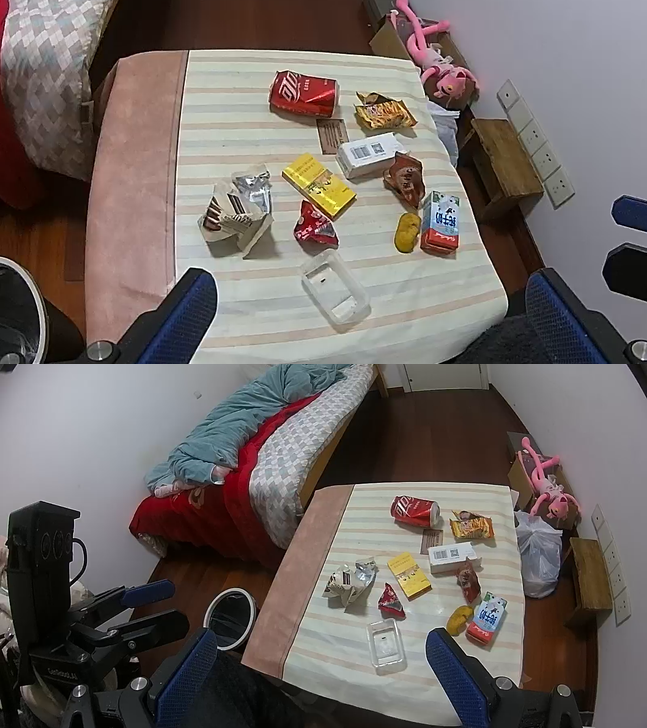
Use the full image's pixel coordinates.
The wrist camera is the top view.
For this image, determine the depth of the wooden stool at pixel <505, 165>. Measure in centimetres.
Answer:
108.1 centimetres
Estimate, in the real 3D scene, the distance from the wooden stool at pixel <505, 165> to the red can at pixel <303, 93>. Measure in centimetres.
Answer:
71.9 centimetres
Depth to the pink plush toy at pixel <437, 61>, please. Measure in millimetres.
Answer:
1249 millimetres
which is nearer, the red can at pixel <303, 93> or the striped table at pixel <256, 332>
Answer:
the striped table
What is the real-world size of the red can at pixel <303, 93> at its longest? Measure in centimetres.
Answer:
10.8 centimetres
